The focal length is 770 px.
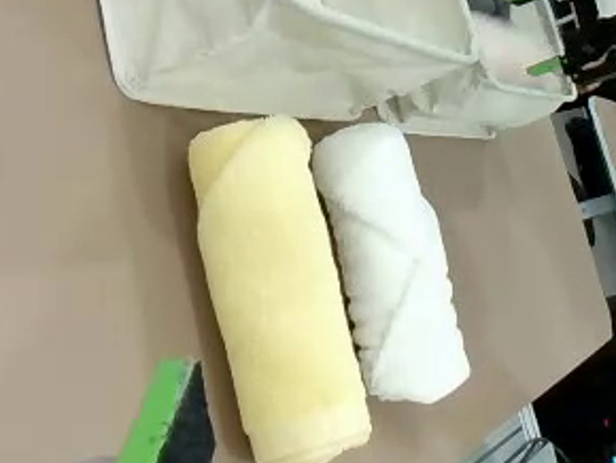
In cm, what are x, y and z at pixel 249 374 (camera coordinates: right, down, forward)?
(-3.5, 8.4, 44.7)

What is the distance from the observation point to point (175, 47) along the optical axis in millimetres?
450

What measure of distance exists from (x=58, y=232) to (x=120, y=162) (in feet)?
0.225

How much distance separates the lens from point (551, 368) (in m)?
0.892

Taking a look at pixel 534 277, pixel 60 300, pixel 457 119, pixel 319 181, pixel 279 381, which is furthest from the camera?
pixel 534 277

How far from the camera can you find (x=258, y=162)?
1.500 ft

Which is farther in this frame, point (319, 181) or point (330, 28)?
point (319, 181)

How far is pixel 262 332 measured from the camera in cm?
44.4

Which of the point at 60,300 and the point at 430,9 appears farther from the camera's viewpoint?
the point at 430,9

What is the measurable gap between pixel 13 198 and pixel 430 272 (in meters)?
0.302

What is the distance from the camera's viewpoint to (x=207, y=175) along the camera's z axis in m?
0.465

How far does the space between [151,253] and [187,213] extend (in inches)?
1.80

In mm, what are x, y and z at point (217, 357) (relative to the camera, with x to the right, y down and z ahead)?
(-57, 78, 472)

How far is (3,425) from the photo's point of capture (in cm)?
34.3

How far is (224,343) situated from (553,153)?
2.647 feet

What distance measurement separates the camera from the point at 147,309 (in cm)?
43.9

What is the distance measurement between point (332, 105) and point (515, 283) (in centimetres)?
38.1

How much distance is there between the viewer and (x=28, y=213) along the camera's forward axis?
0.390 meters

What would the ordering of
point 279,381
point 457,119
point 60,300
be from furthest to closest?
1. point 457,119
2. point 279,381
3. point 60,300

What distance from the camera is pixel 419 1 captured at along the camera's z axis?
63.7 cm

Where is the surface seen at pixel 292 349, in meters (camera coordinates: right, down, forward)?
(-0.010, 0.068, 0.440)

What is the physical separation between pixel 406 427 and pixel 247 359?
0.214m

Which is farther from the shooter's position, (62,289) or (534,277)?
(534,277)
